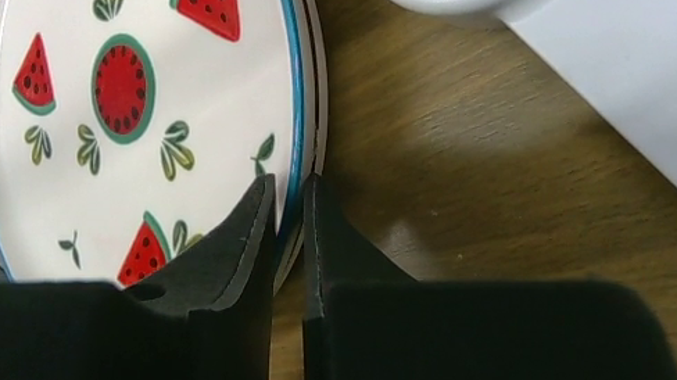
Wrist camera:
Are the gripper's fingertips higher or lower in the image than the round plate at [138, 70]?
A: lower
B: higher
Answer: A
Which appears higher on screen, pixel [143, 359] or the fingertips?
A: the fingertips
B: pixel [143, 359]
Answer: A
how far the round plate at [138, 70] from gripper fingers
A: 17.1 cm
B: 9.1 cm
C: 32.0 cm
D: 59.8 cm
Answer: B
